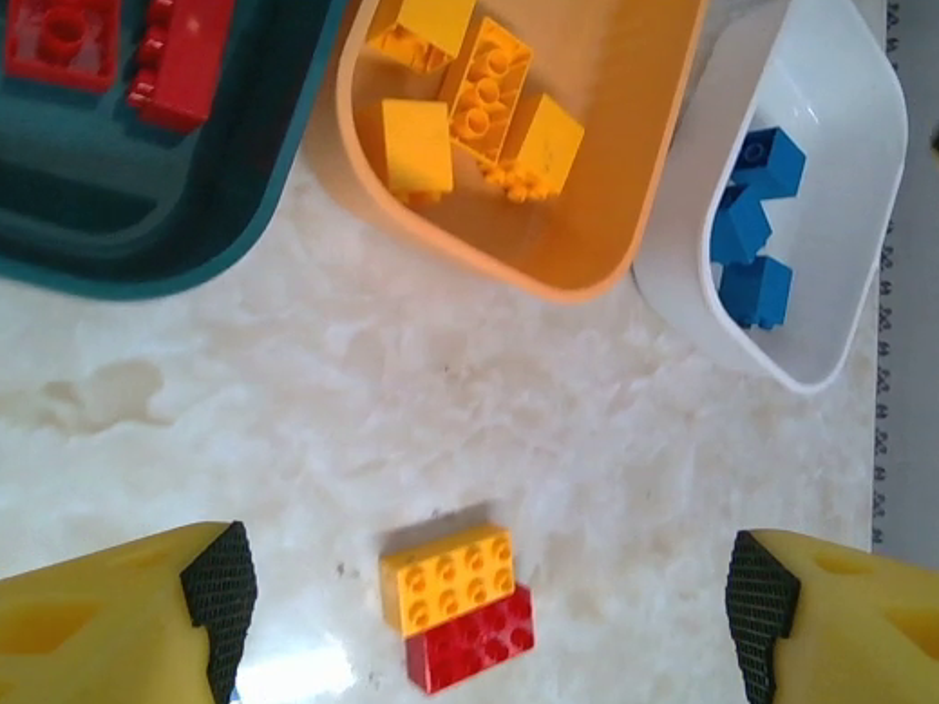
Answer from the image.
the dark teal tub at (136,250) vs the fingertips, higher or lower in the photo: Higher.
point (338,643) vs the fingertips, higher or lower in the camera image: Lower.
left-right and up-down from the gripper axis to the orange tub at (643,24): 8.3 centimetres to the right, 3.7 centimetres up.
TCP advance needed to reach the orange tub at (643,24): 34.8 centimetres.
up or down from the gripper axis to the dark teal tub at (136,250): Down.
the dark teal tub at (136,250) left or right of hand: Left.
